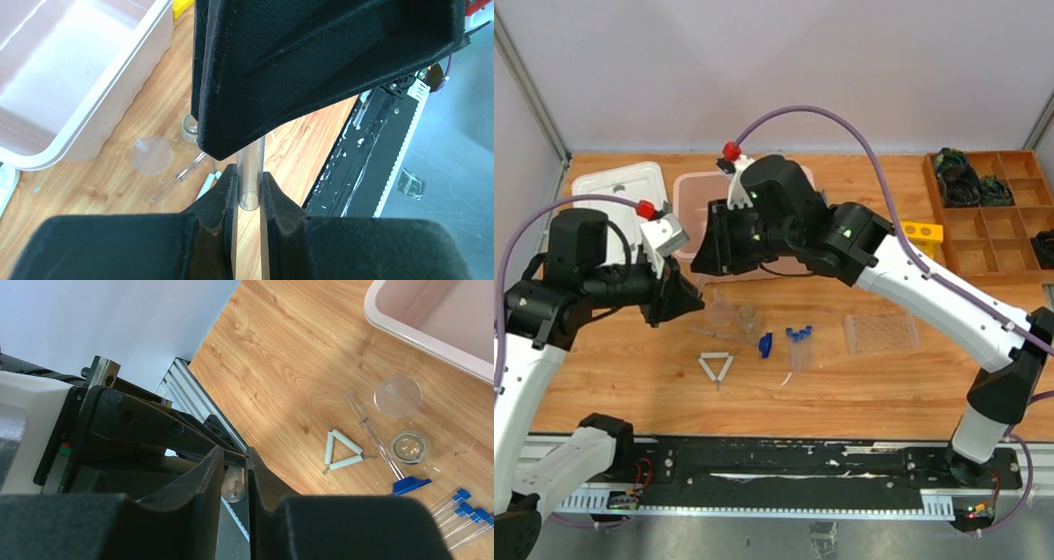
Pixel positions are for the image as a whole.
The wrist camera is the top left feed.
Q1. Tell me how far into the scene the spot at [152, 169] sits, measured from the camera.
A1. 39.2 cm

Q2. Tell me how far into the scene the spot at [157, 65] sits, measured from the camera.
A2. 42.8 cm

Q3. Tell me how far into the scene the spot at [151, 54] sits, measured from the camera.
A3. 36.1 cm

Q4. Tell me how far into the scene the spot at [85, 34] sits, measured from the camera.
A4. 41.0 cm

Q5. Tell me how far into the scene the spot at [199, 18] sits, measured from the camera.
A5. 7.7 cm

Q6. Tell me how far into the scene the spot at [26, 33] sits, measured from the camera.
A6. 36.5 cm

